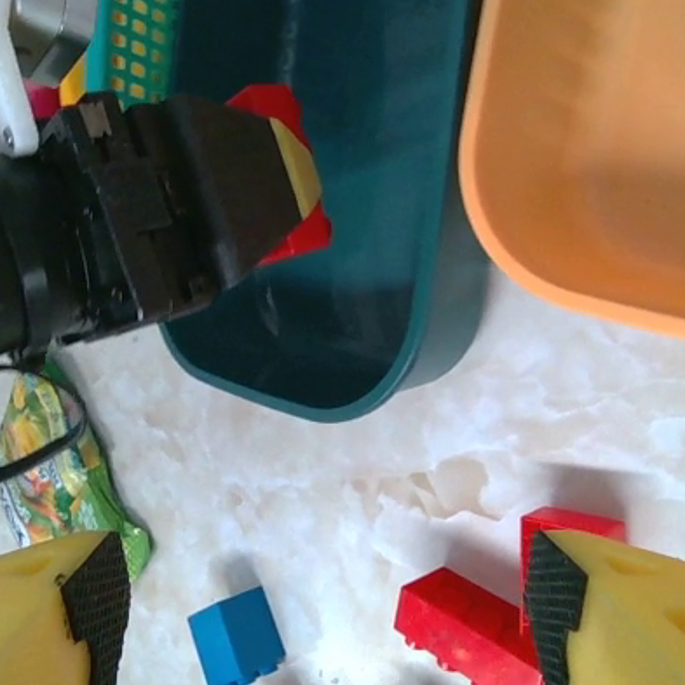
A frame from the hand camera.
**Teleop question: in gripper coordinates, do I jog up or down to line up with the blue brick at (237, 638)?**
down

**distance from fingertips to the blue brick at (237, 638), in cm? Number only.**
29.9

